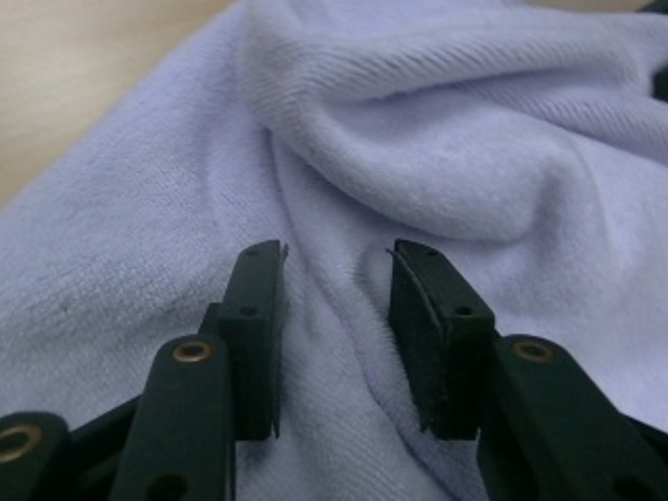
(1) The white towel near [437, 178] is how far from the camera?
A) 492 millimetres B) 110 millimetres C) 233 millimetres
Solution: B
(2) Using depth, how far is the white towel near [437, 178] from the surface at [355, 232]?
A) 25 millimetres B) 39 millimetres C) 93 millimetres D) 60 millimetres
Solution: A
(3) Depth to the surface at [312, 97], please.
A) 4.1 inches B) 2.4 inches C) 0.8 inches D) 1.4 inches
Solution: A
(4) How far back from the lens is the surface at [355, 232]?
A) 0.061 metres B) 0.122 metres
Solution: B
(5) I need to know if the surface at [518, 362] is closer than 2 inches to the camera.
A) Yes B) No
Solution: B
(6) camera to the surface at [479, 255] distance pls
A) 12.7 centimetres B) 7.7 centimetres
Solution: A
